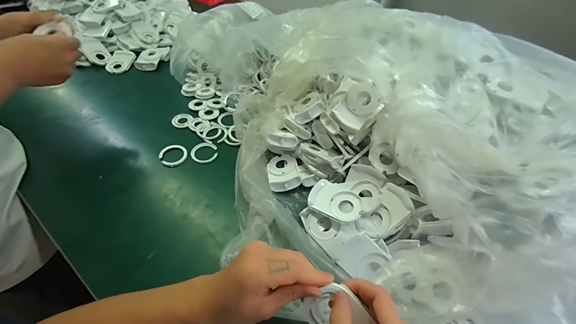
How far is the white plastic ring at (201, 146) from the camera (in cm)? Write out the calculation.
Opposite edges: (190, 153), (218, 153)
True span ≈ 5.6 cm
Apparent span = 218 - 190 = 28 px
Focal length ≈ 270 px
Depth = focal length · true span / apparent span = 270 · 5.6 / 28 = 54.0 cm
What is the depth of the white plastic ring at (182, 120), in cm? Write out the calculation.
Opposite edges: (171, 119), (192, 119)
True span ≈ 4.7 cm
Apparent span = 192 - 171 = 21 px
Depth = focal length · true span / apparent span = 270 · 4.7 / 21 = 60.4 cm
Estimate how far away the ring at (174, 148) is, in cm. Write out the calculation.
Opposite edges: (158, 155), (187, 155)
True span ≈ 5.8 cm
Apparent span = 187 - 158 = 29 px
Depth = focal length · true span / apparent span = 270 · 5.8 / 29 = 54.0 cm
